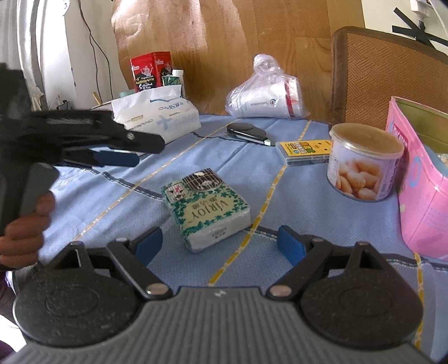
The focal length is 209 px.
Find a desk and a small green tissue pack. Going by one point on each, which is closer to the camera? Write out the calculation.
Desk: pixel (280, 134), depth ~ 34.1 cm
Small green tissue pack: pixel (207, 206), depth ~ 16.5 cm
Depths: 16.5 < 34.1
Answer: small green tissue pack
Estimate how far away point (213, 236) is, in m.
0.152
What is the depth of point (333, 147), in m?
0.190
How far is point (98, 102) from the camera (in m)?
0.482
